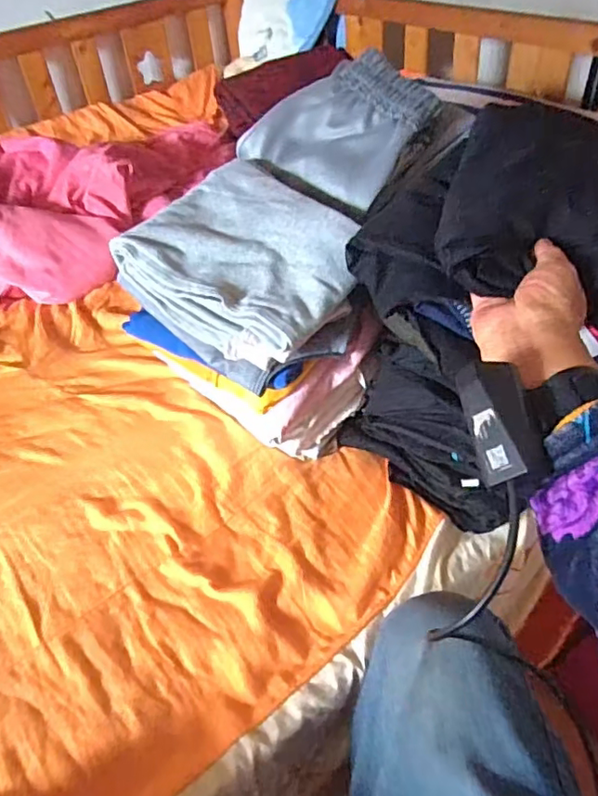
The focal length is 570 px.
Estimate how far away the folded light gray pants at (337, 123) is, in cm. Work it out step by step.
Endpoints: (385, 57), (292, 187)
Physical size ≈ 17.5 cm
Size in pixels = √((385 − 292)² + (187 − 57)²) = 160 px
Distance = focal length × physical size / size in pixels = 570 × 17.5 / 160 = 62.3 cm
